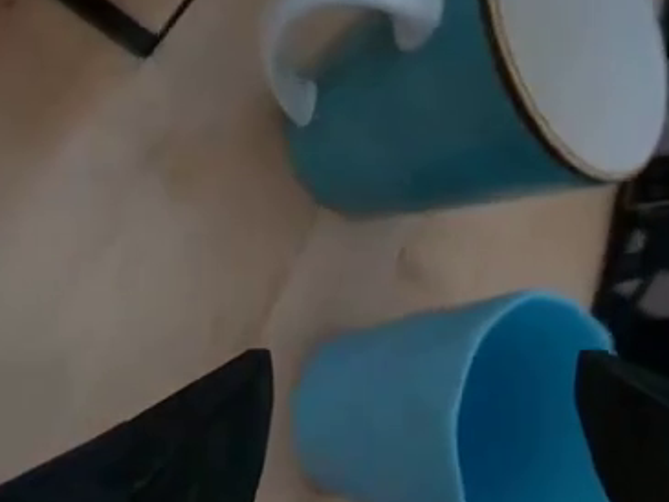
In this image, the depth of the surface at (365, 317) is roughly 265 millimetres.
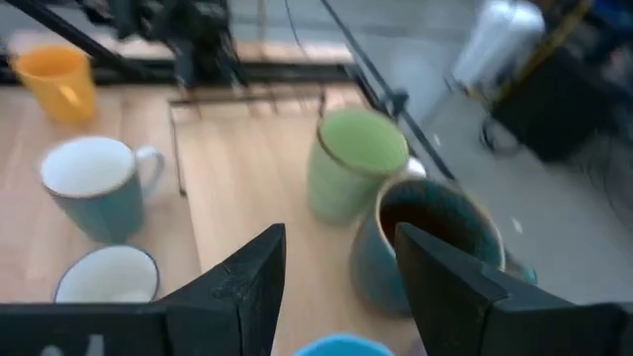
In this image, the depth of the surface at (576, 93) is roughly 1968 millimetres.
